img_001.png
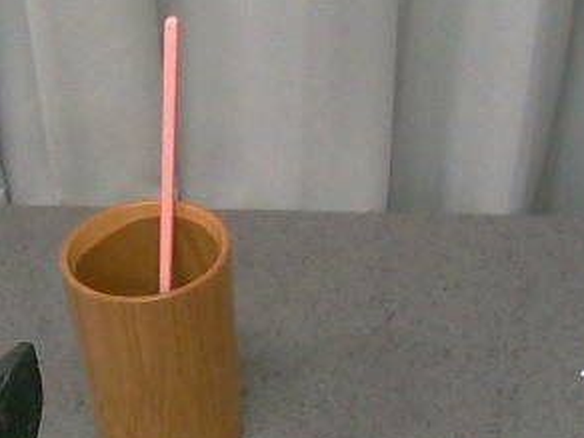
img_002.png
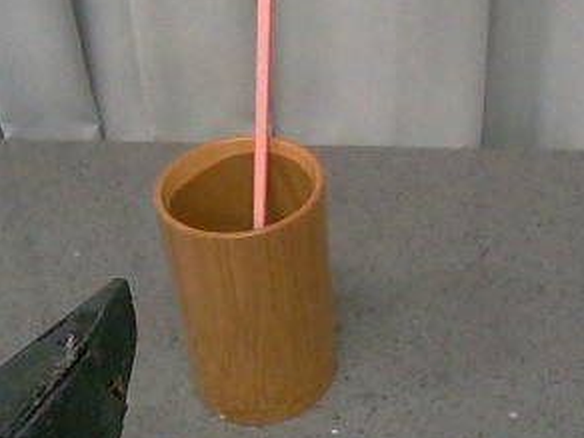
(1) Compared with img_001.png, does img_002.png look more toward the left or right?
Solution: left
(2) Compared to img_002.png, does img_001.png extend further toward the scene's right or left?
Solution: right
